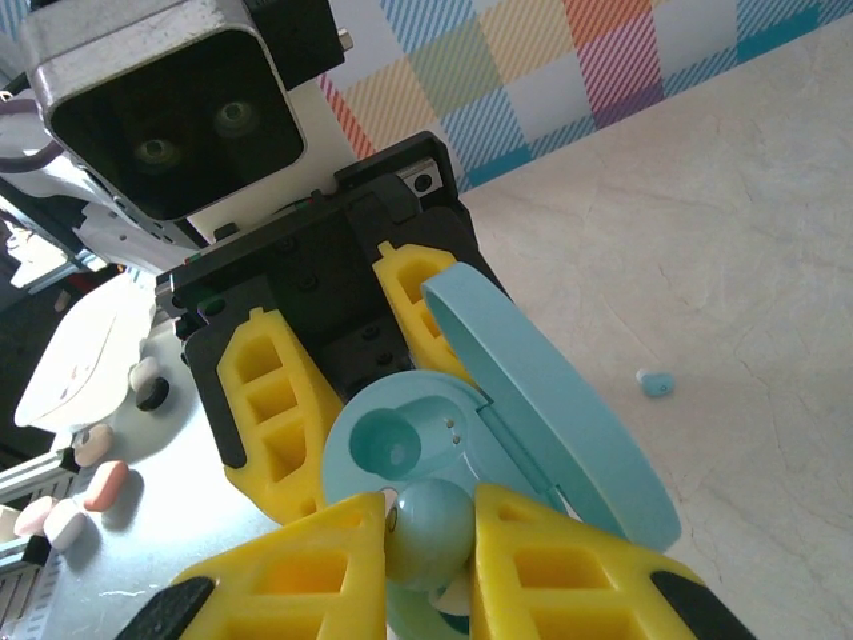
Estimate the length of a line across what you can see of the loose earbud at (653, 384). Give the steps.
Actual size ≈ 2.5 cm
Edges: (638, 383), (673, 386)
Size in the image = √((673 - 638)² + (386 - 383)²) = 35 px
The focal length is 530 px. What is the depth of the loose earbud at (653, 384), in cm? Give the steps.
Depth = focal length × actual size / size in the image = 530 × 2.5 / 35 = 37.9 cm
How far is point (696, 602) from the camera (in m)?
0.057
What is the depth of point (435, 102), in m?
0.621
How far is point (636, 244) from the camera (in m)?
0.487
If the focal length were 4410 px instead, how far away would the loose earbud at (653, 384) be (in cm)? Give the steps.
Depth = focal length × actual size / size in the image = 4410 × 2.5 / 35 = 315.0 cm
